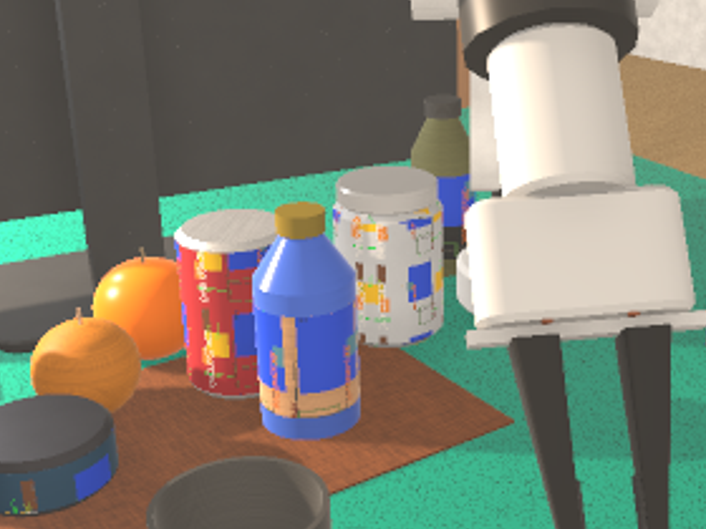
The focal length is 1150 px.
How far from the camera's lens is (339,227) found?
80.8cm

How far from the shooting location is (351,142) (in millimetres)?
979

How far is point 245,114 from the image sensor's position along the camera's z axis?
0.935 metres

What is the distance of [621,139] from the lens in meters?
0.452

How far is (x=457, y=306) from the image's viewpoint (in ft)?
2.932

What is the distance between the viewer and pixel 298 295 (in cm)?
67.6

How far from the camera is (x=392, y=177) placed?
817 millimetres

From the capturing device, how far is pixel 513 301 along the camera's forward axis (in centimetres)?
43.9
